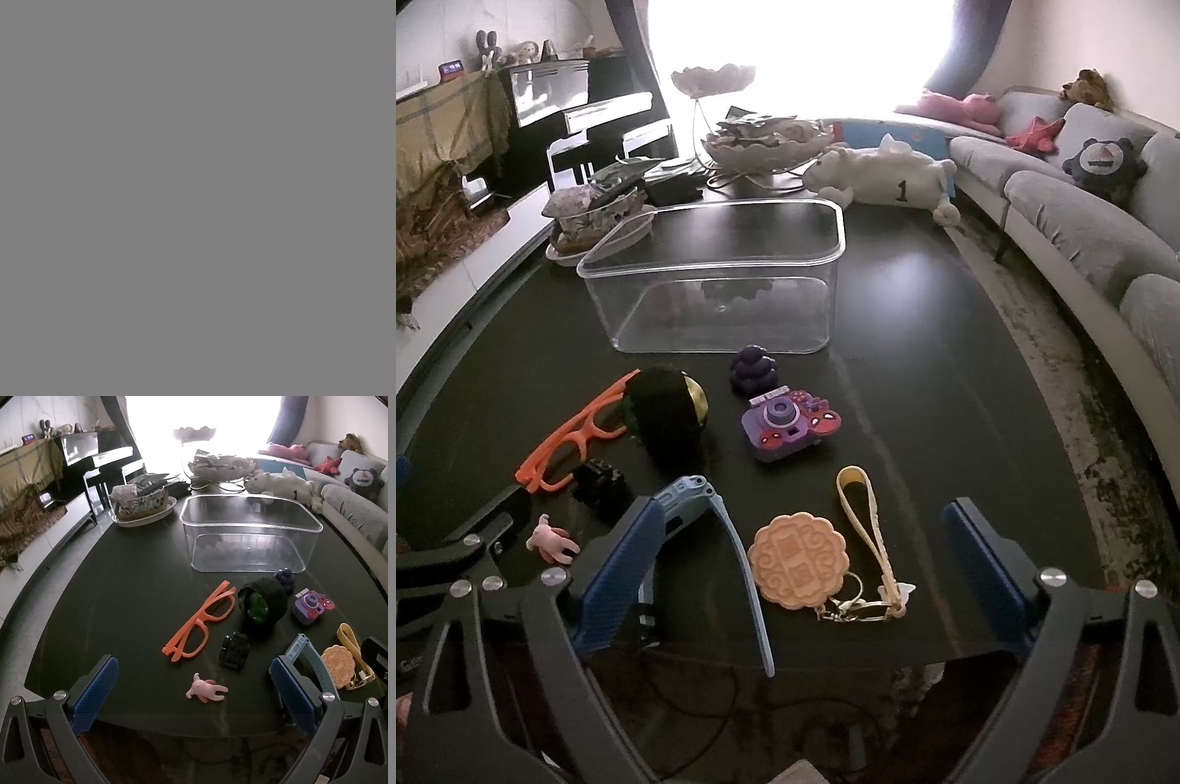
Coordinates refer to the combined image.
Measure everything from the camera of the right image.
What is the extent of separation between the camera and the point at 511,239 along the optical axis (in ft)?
3.906

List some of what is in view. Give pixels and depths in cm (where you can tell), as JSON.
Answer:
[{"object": "grey sofa", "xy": [1176, 315]}, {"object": "blue watch strap", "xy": [741, 554], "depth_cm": 18.3}, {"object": "mooncake keychain", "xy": [799, 557], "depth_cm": 19.1}]

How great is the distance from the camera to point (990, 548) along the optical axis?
0.079 meters

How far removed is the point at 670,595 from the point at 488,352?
40.6 centimetres

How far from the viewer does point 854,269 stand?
42.6cm

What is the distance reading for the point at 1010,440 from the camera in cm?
25.1

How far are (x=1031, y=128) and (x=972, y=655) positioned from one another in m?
2.292

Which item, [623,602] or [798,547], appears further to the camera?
[798,547]

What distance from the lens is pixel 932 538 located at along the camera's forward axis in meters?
0.208

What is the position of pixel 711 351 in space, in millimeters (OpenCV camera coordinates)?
(-71, -37, 334)

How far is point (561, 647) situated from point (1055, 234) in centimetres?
118.1

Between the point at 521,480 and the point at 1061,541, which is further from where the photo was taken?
the point at 521,480

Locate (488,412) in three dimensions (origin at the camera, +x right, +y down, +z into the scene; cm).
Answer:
(-31.9, 2.1, 29.8)

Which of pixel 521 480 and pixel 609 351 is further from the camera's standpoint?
pixel 609 351

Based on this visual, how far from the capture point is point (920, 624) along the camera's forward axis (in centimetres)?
17.2

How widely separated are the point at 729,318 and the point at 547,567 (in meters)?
0.243

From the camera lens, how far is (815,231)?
370 mm

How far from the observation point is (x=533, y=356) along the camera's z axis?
1.155 feet
